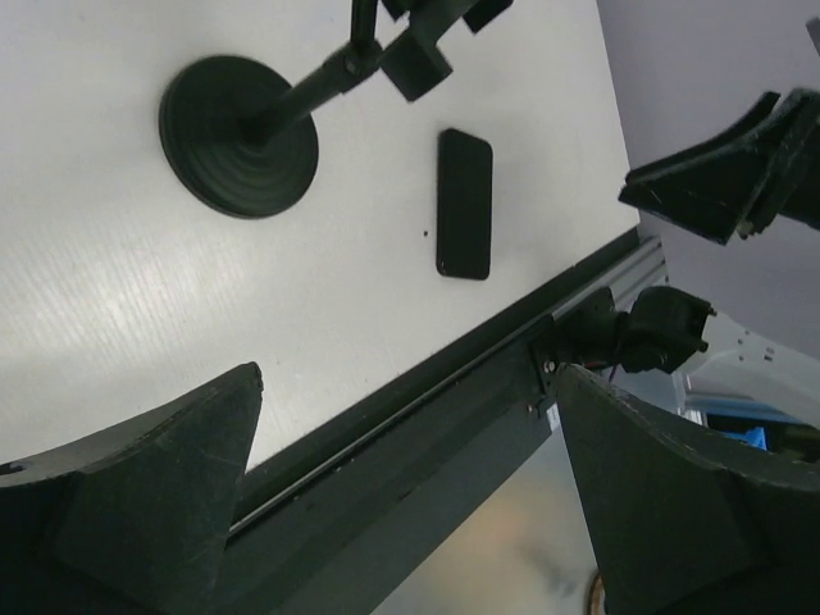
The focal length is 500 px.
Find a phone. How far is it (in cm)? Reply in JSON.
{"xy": [465, 154], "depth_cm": 50.3}
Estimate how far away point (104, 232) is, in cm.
29.8
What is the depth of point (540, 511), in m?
0.585
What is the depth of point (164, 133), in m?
0.314
